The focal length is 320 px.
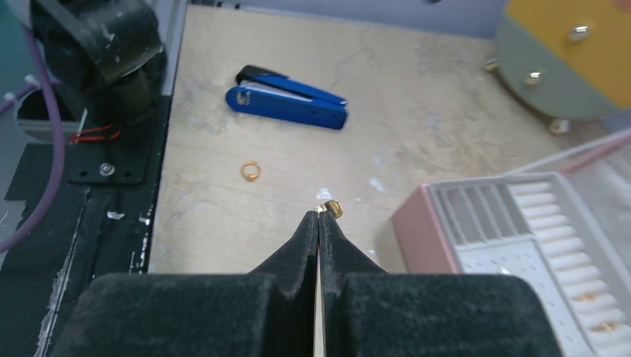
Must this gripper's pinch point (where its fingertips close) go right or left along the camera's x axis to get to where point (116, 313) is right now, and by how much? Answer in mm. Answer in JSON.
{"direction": "left", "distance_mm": 19}

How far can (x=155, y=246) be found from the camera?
0.314m

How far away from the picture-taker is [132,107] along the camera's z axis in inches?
13.48

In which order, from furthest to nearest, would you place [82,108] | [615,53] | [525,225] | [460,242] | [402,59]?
[402,59] > [615,53] > [82,108] > [525,225] > [460,242]

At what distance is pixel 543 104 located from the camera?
496 mm

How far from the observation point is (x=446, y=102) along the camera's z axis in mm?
505

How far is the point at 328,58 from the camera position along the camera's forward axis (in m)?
0.502

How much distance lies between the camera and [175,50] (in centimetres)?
44.5

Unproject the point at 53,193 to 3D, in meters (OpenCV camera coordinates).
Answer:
(-0.222, 0.008, 0.265)

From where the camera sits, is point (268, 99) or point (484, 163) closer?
point (268, 99)

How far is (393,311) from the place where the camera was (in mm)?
32

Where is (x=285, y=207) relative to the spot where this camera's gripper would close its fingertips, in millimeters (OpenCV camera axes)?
(-39, 12, 212)

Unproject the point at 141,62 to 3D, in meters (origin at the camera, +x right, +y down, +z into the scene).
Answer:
(-0.166, -0.112, 0.295)

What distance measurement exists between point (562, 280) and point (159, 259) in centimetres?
38.7

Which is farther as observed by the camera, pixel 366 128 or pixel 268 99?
pixel 366 128

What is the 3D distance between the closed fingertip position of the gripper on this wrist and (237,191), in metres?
0.229

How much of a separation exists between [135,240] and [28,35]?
0.199 m

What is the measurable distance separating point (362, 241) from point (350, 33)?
37.0 cm

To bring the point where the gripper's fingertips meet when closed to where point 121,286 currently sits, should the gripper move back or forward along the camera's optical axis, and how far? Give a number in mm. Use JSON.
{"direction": "back", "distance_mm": 116}

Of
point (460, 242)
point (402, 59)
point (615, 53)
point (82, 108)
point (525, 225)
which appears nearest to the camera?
point (460, 242)

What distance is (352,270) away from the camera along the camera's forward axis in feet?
0.264

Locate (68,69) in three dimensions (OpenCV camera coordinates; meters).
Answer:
(-0.214, -0.096, 0.269)

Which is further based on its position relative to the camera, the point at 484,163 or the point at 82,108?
the point at 484,163

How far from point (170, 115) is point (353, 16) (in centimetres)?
40.0

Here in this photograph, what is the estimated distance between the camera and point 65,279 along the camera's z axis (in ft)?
0.911

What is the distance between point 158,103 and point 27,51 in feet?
0.553

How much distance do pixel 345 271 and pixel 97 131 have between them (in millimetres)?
373
